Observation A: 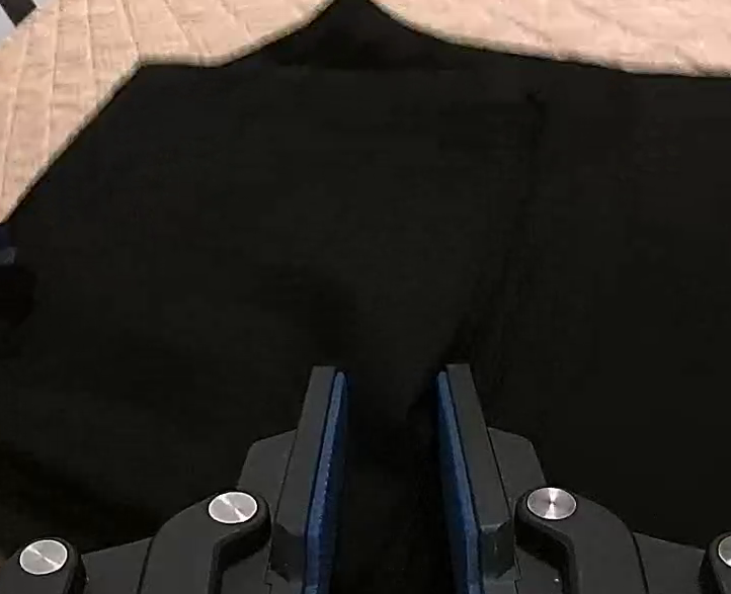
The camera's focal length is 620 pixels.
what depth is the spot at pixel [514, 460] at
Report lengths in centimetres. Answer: 8.9 cm
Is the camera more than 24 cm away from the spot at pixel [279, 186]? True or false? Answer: false
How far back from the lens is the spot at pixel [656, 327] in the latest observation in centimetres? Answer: 11.6 cm
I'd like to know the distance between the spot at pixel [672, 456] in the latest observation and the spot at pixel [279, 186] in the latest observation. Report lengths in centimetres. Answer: 12.3 cm
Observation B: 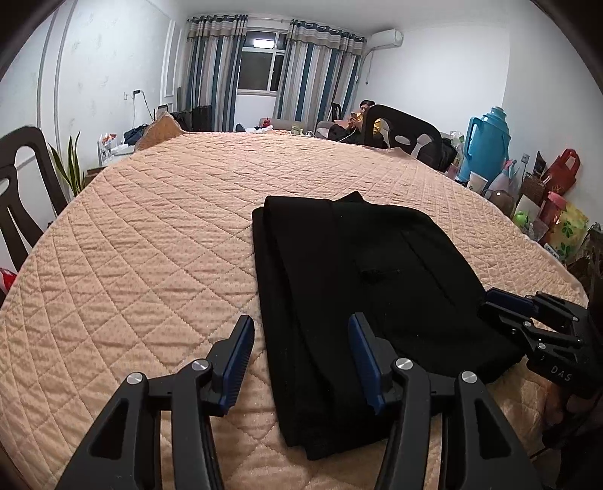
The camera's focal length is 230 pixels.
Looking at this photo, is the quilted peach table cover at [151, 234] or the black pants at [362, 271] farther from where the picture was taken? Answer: the quilted peach table cover
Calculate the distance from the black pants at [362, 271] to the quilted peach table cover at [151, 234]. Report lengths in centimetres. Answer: 18.5 cm
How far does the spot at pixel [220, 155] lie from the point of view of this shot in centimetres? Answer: 38.5 cm
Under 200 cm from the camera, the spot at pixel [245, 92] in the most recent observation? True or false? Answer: false
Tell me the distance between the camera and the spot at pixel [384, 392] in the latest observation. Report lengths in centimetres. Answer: 6.4 cm
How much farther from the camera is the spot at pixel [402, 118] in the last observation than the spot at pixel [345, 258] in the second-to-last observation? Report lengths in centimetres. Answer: 53.8 cm
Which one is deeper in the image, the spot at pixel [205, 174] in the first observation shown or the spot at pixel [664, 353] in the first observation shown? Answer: the spot at pixel [205, 174] in the first observation shown
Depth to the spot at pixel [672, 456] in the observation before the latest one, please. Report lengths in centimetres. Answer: 10.1 cm
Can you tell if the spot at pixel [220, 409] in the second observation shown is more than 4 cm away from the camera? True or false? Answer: true
